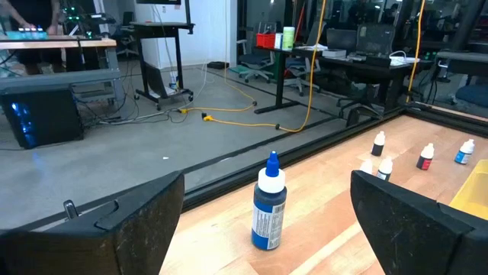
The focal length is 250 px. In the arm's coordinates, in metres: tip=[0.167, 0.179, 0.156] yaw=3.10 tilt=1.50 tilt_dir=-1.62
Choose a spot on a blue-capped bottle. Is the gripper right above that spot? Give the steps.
Blue-capped bottle: pixel (270, 189)
Spot straight below the gripper: below the image
Gap right in the image ≈ 0.017 m
Gap up in the image ≈ 0.110 m
Image right, in the arm's axes = (cos(yaw), sin(yaw)) = (cos(3.10), sin(3.10)) = (-0.999, 0.042)
Image up, in the arm's axes = (-sin(yaw), cos(yaw)) = (-0.042, -0.999)
Move = gap right × image right + gap up × image up = 0.017 × (-0.999, 0.042) + 0.110 × (-0.042, -0.999) = (-0.022, -0.109) m
Goal = tip + move = (0.167, 0.179) + (-0.022, -0.109) = (0.145, 0.070) m
Distance to move = √((-0.022)² + (-0.109)²) = 0.111 m
Lined up (within 0.02 m)? 0.111 ≥ 0.02, so no
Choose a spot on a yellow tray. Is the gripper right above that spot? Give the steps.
Yellow tray: pixel (473, 197)
Spot straight below the gripper: below the image
Gap right in the image ≈ 0.281 m
Gap up in the image ≈ 0.158 m
Image right, in the arm's axes = (cos(yaw), sin(yaw)) = (cos(3.10), sin(3.10)) = (-0.999, 0.042)
Image up, in the arm's axes = (-sin(yaw), cos(yaw)) = (-0.042, -0.999)
Move = gap right × image right + gap up × image up = 0.281 × (-0.999, 0.042) + 0.158 × (-0.042, -0.999) = (-0.287, -0.146) m
Goal = tip + move = (0.167, 0.179) + (-0.287, -0.146) = (-0.120, 0.033) m
Distance to move = √((-0.287)² + (-0.146)²) = 0.322 m
Lined up (within 0.02 m)? 0.322 ≥ 0.02, so no
